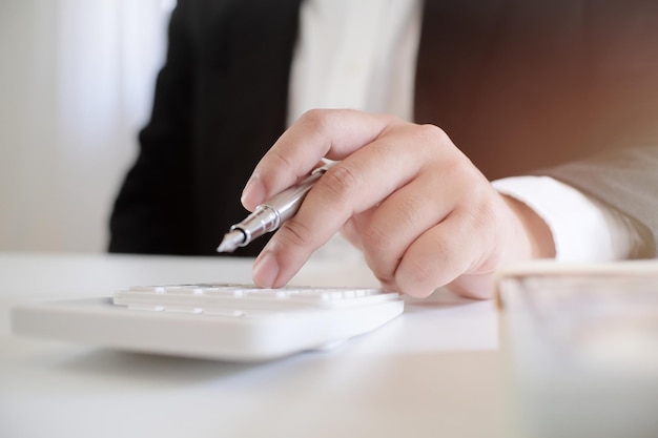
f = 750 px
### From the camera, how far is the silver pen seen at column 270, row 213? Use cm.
35.3 cm.

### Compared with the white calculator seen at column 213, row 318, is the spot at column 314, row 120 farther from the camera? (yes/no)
Yes.

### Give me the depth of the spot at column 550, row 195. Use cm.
51.0 cm.

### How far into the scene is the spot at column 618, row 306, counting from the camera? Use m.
0.198 m.

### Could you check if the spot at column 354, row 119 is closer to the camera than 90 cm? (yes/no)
Yes.

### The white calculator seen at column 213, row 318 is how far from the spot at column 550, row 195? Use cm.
32.6 cm.

